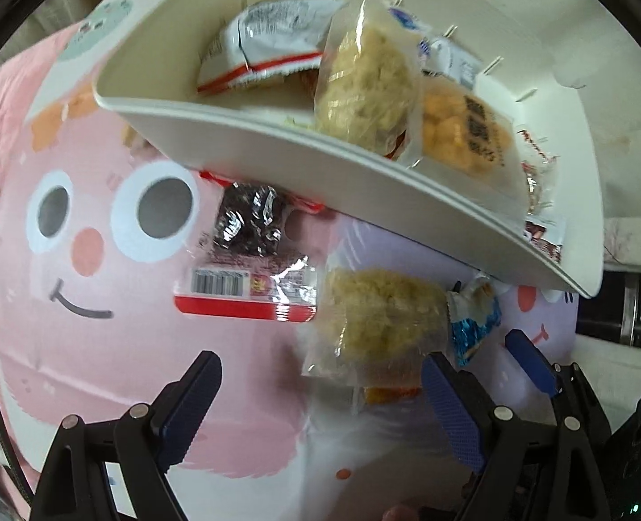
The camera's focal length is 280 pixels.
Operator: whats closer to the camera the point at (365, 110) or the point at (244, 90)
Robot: The point at (365, 110) is closer to the camera.
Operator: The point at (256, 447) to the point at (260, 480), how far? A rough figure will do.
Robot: ~0.03 metres
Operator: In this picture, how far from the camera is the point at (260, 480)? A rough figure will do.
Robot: Close to 0.15 metres.
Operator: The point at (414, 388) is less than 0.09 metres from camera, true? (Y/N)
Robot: N
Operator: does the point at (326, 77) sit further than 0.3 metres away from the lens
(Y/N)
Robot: N
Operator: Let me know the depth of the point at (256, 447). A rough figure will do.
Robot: The depth is 0.15 metres.
